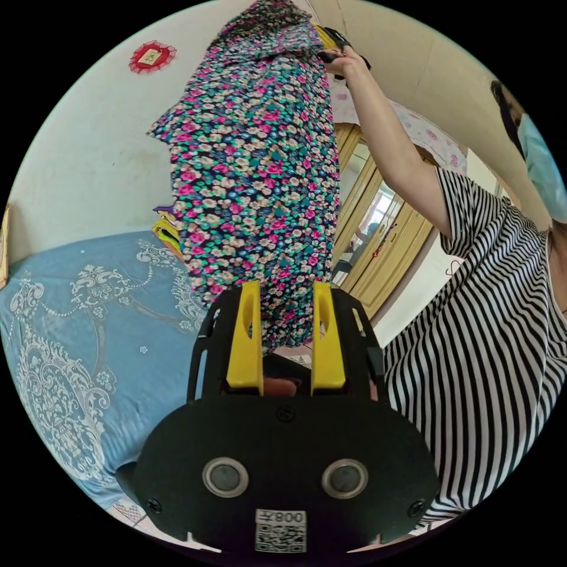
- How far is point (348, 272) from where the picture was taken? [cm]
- 204.7 cm
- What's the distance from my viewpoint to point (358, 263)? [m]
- 1.929 m
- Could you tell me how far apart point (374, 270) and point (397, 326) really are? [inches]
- 33.2 in
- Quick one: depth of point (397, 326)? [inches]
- 75.4 in
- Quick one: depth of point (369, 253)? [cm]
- 182.1 cm
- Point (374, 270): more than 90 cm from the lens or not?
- yep
